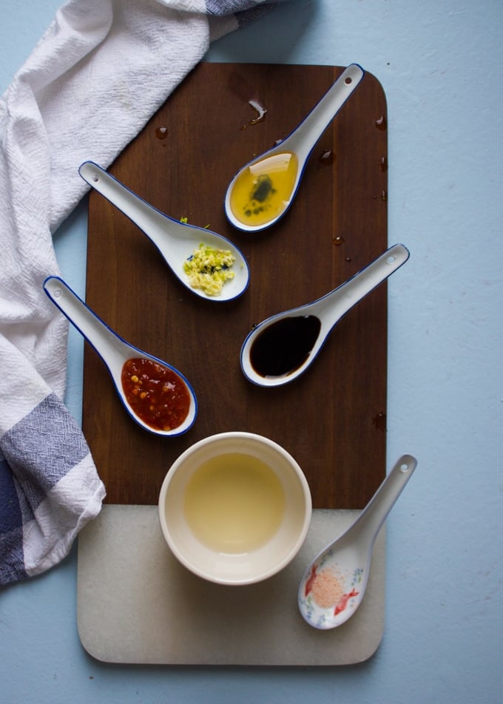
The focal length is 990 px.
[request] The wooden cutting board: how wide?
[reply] 0.198 m
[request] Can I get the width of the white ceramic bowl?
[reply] 0.098 m
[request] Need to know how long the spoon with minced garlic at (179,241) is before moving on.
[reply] 0.136 m
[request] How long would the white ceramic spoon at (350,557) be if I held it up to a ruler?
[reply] 0.129 m
